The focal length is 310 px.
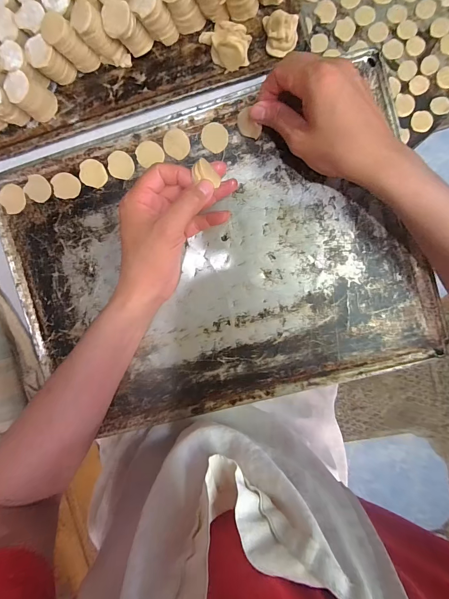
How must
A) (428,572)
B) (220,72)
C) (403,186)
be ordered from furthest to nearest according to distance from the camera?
(220,72), (403,186), (428,572)

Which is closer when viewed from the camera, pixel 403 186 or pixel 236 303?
pixel 403 186

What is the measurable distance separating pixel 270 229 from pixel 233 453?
0.227 metres

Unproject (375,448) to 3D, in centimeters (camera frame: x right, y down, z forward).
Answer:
(58.8, 57.8, 131.3)

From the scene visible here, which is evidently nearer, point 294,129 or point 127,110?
point 294,129

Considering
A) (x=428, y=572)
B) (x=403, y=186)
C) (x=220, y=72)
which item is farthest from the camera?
(x=220, y=72)

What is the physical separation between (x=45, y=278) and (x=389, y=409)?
1.305m

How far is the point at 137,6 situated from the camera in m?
0.278

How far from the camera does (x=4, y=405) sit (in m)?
0.345

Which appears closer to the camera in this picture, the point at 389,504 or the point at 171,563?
the point at 171,563

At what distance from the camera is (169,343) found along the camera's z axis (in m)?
0.367

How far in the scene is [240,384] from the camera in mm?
371

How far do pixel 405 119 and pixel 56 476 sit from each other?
2.129ft

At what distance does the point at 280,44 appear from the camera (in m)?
0.307

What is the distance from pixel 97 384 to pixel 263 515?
18.0cm

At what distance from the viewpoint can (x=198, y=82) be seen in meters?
0.324

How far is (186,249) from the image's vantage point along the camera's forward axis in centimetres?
35.1

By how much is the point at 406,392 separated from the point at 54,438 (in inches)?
49.81

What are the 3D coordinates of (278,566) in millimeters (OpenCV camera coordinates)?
(32, 162, 205)

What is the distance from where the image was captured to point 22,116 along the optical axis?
0.325 m

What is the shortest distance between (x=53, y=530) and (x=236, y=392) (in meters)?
0.228

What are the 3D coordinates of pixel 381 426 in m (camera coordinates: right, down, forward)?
(0.598, 0.478, 1.278)

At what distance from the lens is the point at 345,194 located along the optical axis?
1.097 feet
